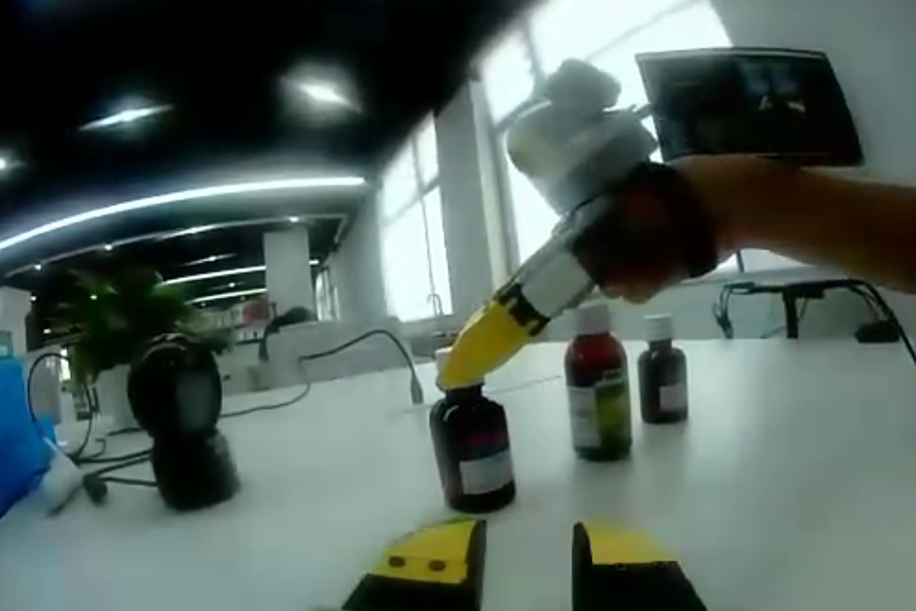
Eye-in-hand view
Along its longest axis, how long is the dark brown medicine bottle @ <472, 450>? 7.3 centimeters
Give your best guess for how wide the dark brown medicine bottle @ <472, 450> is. 4.2 centimeters
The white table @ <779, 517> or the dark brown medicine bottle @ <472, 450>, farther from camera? the dark brown medicine bottle
